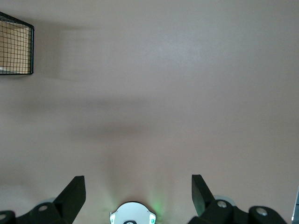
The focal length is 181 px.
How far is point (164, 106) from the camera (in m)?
0.645
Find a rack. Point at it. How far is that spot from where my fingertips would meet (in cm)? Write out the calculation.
Where the fingertips would meet: at (138, 178), depth ≈ 16.4 cm
Rack: at (17, 45), depth ≈ 54.1 cm
Ahead = object depth - fingertip depth = 54.1 - 16.4 = 37.7 cm
Right of the fingertips ≈ -39.3 cm
Down from the fingertips ≈ -26.5 cm
Straight-line distance = sqrt(ahead^2 + right^2 + down^2) = sqrt(37.7^2 + (-39.3)^2 + (-26.5)^2) = 60.6 cm
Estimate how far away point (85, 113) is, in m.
0.648
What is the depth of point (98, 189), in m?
0.719
